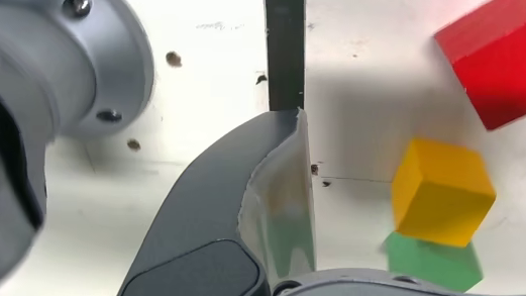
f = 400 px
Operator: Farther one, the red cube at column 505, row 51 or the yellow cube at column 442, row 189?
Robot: the yellow cube
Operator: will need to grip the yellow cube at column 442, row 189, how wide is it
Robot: ~0.057 metres
